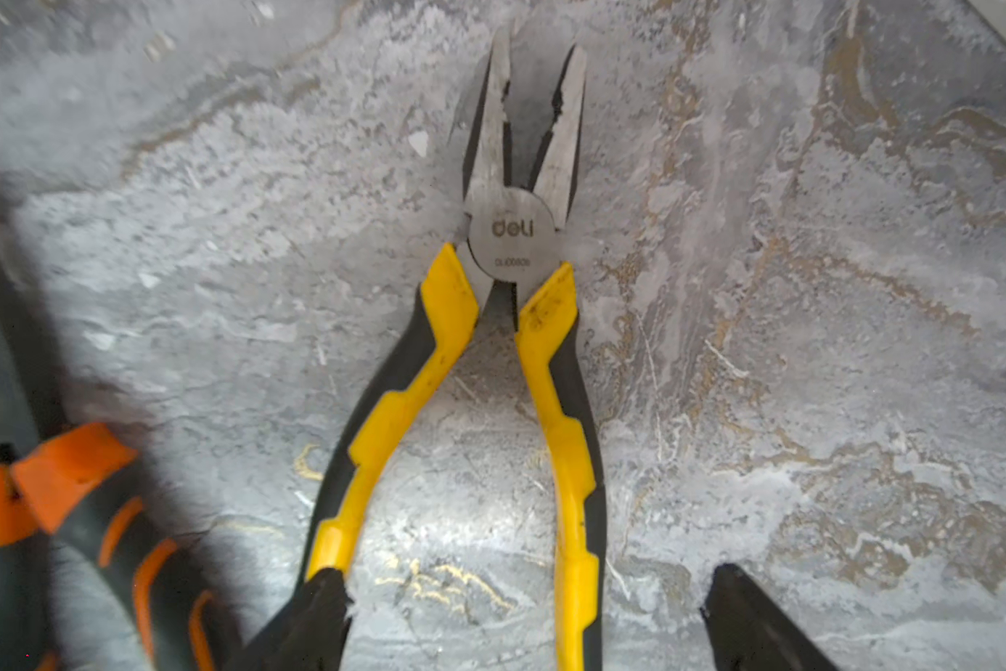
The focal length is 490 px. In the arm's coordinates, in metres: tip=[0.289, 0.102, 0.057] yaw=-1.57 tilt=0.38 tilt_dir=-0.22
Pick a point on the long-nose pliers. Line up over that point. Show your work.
Long-nose pliers: pixel (514, 207)
Where the gripper would land: (523, 483)
Offset right in the image ~ -0.003 m
Offset up in the image ~ 0.074 m
Image right, in the arm's axes = (cos(yaw), sin(yaw)) = (cos(-1.57), sin(-1.57)) = (0.001, -1.000)
Image up, in the arm's axes = (-sin(yaw), cos(yaw)) = (1.000, 0.001)
Move = offset right * image right + offset up * image up = -0.003 * (0.001, -1.000) + 0.074 * (1.000, 0.001) = (0.074, 0.003) m
New position = tip + move = (0.289, 0.102) + (0.074, 0.003) = (0.363, 0.105) m
Length of the move = sqrt(0.074**2 + 0.003**2) = 0.074 m
Lined up to begin with (within 0.02 m)? 0.074 >= 0.02, so no
